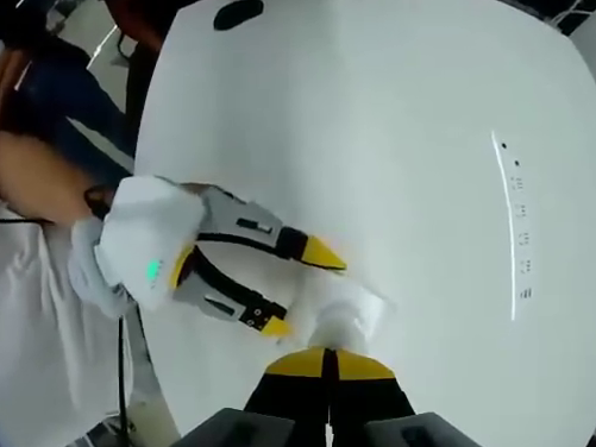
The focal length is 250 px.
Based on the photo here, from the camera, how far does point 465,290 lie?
27.1 centimetres

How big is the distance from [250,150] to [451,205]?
10.84 inches

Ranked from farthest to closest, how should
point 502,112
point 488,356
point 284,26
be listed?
point 284,26 → point 502,112 → point 488,356

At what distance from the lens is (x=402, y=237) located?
28.9 centimetres

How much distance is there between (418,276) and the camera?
0.28m

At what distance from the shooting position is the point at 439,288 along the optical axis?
10.90 inches

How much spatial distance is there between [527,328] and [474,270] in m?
0.17

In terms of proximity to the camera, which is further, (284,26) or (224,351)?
(284,26)

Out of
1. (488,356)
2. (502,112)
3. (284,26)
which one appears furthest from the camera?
(284,26)

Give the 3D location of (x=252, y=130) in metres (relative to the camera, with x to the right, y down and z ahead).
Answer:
(-0.063, -0.128, 0.326)

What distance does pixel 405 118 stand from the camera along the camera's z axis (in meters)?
0.30

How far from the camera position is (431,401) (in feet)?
0.85

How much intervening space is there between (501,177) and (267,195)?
1.109ft

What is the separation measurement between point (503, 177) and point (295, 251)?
1.066 ft

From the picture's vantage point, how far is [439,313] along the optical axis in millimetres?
273

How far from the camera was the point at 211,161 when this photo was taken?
0.33 meters

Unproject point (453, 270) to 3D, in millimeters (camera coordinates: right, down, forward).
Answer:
(200, 60, 276)

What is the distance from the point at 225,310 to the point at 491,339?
1.180ft

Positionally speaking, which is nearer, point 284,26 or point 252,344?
point 252,344

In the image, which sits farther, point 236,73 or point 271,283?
point 236,73

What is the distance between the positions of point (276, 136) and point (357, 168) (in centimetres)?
11.4

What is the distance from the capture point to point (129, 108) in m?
0.63

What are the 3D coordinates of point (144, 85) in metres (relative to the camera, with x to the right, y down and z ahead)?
(-0.492, -0.437, 0.597)
